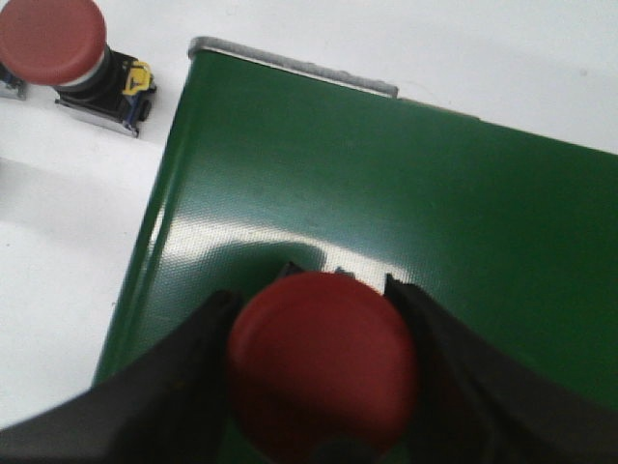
Depth of the spot at pixel <122, 72> from the viewer?
A. 6.1 centimeters
B. 3.3 centimeters
C. 11.1 centimeters
D. 20.5 centimeters
D
In this picture, how far from the camera is the spot at pixel <147, 71>?
A. 11.9 centimeters
B. 36.5 centimeters
C. 20.8 centimeters
C
Need depth of the spot at pixel <281, 280> from the camera.
A. 5.1 centimeters
B. 10.5 centimeters
B
The spot at pixel <122, 72> from the spot at pixel <147, 71>, distance, in cm?
1.0 centimeters
Camera distance of the spot at pixel <243, 139>?
A. 17.3 centimeters
B. 5.5 centimeters
C. 8.0 centimeters
D. 11.8 centimeters
A
Tell which is farther away: the spot at pixel <264, 24> or the spot at pixel <327, 122>.
A. the spot at pixel <264, 24>
B. the spot at pixel <327, 122>
A
